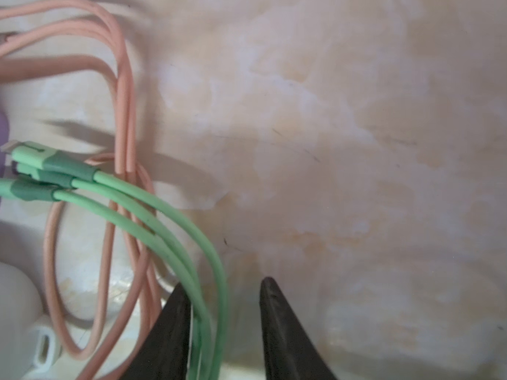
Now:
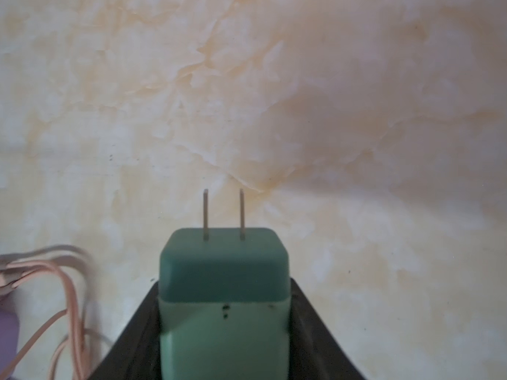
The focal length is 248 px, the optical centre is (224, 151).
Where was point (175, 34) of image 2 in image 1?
out of view
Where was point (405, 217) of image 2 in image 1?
out of view
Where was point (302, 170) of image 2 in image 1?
out of view
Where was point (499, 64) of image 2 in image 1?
out of view
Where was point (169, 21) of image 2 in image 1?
out of view
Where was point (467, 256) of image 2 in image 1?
out of view
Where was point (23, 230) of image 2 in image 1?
out of view
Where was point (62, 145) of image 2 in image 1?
out of view
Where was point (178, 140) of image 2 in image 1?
out of view
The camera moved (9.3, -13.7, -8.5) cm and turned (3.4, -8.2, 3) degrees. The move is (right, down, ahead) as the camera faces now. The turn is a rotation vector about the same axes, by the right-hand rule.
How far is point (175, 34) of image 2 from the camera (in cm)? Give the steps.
Match in image 1: out of view, so can't triangulate
Estimated depth ≈ 19.1 cm
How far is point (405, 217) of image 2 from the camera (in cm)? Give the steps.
Match in image 1: out of view, so can't triangulate
Estimated depth ≈ 14.3 cm
